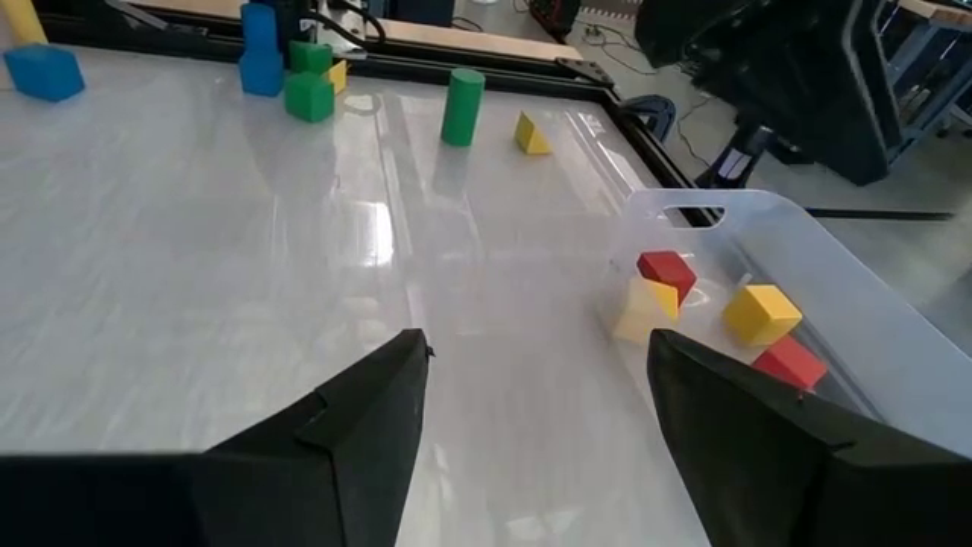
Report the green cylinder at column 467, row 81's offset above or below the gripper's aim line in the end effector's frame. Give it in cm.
Up 6.1 cm.
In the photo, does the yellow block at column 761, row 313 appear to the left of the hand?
No.
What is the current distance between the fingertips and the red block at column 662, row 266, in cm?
25.3 cm.
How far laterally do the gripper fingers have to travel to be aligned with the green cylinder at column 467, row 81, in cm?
Left 2.7 cm.
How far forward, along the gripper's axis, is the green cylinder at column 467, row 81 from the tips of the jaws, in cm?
36.8 cm.
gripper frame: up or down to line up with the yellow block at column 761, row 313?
Down.
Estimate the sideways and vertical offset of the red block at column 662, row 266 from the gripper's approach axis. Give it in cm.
Right 11.0 cm, then down 5.8 cm.
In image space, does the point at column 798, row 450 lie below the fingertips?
Yes.
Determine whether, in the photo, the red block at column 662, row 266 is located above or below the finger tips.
Above.
